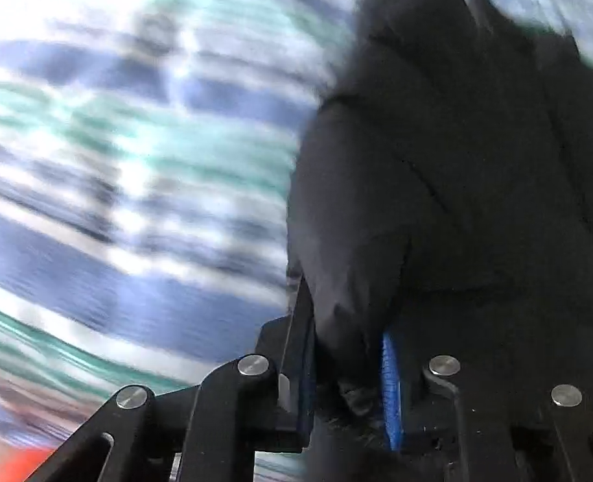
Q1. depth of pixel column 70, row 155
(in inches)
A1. About 11.5 inches.

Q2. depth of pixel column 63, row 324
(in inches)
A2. About 8.5 inches.

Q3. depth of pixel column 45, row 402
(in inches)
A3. About 8.6 inches.

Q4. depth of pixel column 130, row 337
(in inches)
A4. About 8.7 inches.

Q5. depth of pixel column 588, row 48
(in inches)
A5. About 22.6 inches.

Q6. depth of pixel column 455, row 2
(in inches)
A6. About 9.6 inches.

